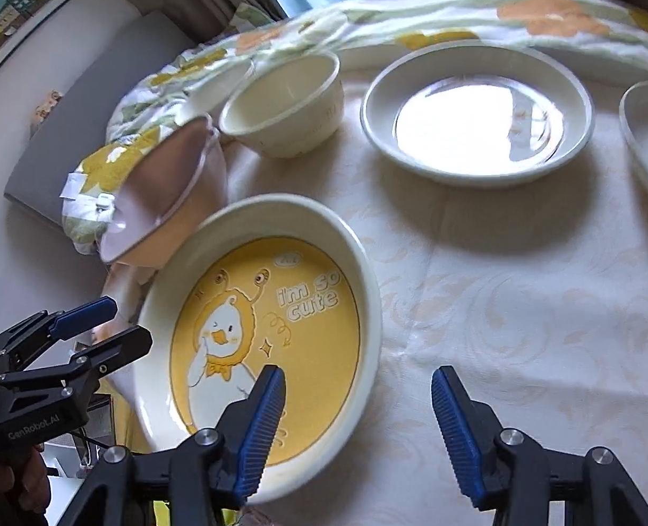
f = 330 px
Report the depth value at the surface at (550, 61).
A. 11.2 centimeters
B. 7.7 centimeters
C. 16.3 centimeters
C.
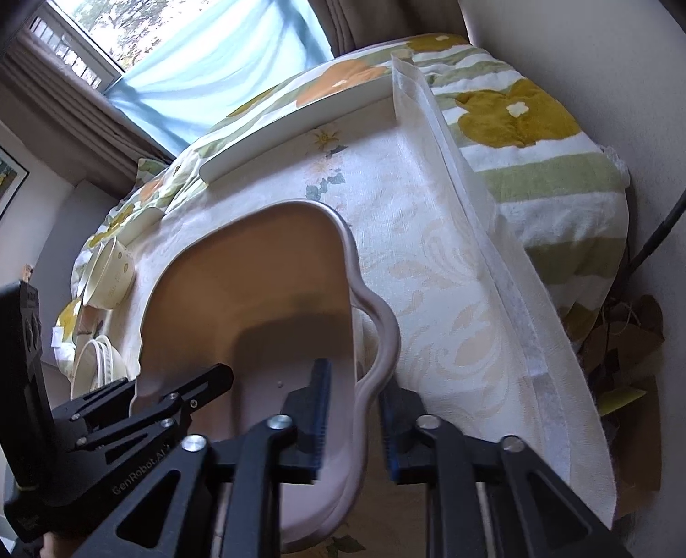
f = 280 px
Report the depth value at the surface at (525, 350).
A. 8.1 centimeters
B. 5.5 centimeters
A.
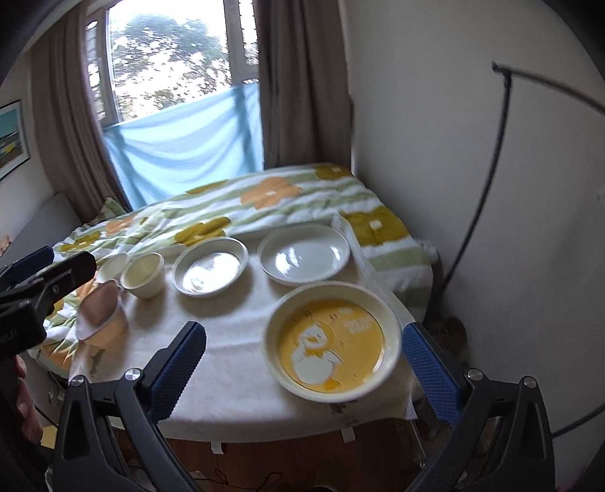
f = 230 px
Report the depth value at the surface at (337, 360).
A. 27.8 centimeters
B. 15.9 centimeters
A.
